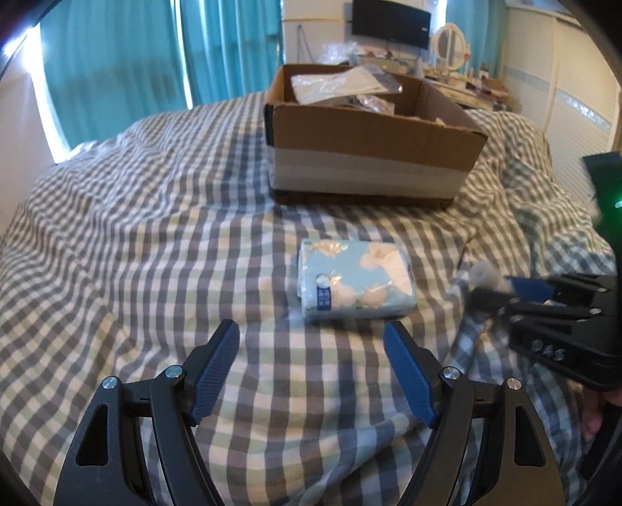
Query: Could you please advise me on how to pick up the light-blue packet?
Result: Grip it gently by its sides so the soft wrapping isn't crushed or torn.
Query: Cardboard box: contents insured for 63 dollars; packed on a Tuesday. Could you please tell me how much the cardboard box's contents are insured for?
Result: 63 dollars.
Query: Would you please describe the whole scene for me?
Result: This looks like a bedroom, with a rumpled checked cover spread over the bed and teal curtains at the back. An open cardboard box holding clear plastic packaging sits on the bed, with a light-blue packet in front of it. Black gripper jaws with blue pads reach in from the bottom, and another similar device is at the right.
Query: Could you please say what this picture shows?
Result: A gripper's open jaws face a small, shiny blue and white packet lying on a checked bedspread, with an open cardboard box behind it.
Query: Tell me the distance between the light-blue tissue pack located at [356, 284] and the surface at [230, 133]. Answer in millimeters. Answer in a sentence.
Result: The distance is about 316 millimetres.
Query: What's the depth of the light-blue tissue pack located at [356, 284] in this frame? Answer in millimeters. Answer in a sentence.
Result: I'd say 143 millimetres.
